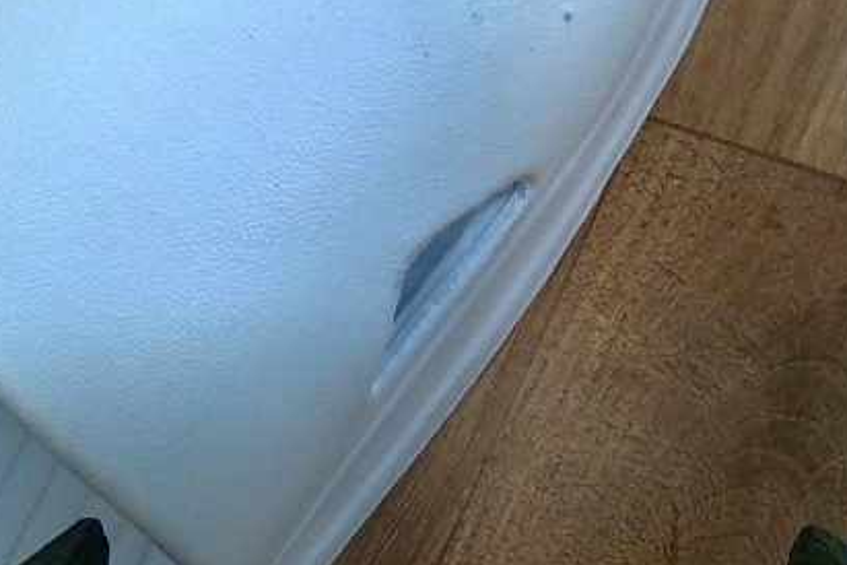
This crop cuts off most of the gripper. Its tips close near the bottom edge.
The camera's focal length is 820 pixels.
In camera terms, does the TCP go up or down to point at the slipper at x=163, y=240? up
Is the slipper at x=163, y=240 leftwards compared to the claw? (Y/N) Y.
